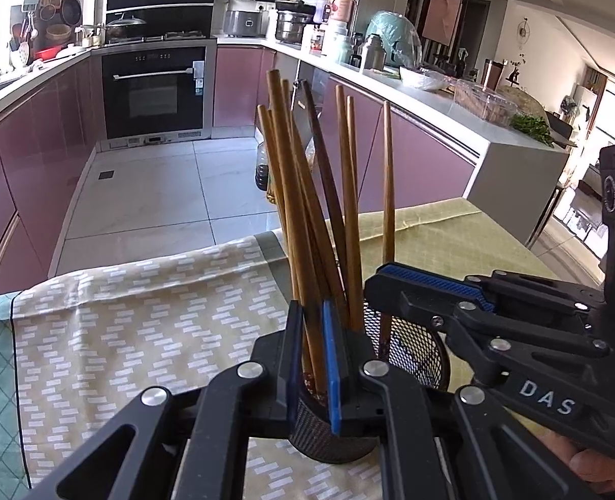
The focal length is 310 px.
Depth comparison between the point at (326, 14) and the point at (520, 136): which is farther?

The point at (326, 14) is deeper.

What depth does the camera see the point at (572, 244) at? Use m.

Maybe 2.77 meters.

Less than 0.76 meters from the camera: is that where the point at (567, 130) is? Return a boolean.

False

Where along the depth axis is the point at (230, 194), counting from the camera? Use m.

The depth is 1.69 meters.

How far does the point at (259, 465) lie from the point of view of this shot? Use m.

Its depth is about 0.17 meters.

What is the distance between the camera and the point at (86, 10)? Use m.

Estimated at 1.39 meters.

